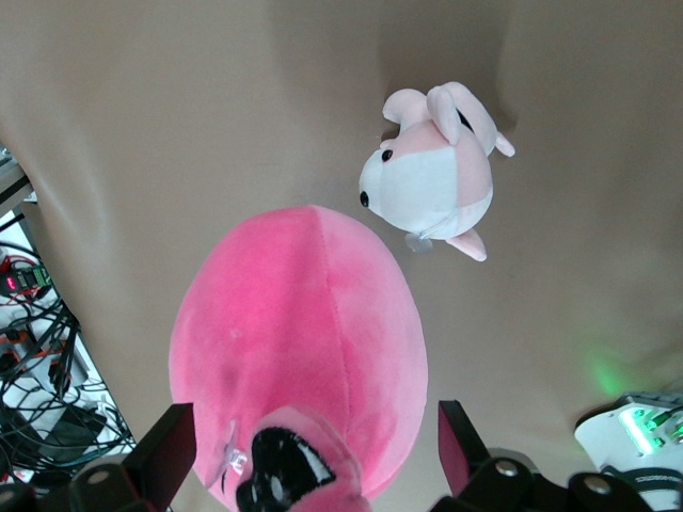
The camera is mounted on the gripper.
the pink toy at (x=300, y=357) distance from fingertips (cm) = 2.1
